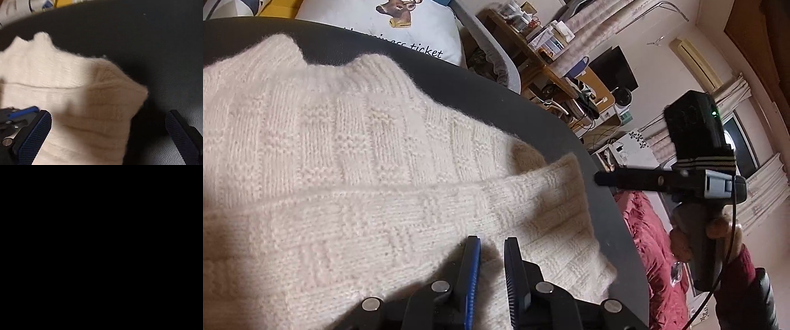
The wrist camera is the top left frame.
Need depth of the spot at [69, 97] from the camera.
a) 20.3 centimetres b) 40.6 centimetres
a) 20.3 centimetres
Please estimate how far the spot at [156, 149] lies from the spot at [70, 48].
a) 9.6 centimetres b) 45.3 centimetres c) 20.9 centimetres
c) 20.9 centimetres
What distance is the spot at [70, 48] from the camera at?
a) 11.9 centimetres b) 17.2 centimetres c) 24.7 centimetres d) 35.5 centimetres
c) 24.7 centimetres
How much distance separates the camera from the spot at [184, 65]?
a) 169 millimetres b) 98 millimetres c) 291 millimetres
a) 169 millimetres
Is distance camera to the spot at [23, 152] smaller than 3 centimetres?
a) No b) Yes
a) No
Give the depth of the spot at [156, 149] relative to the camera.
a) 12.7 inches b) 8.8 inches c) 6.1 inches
c) 6.1 inches
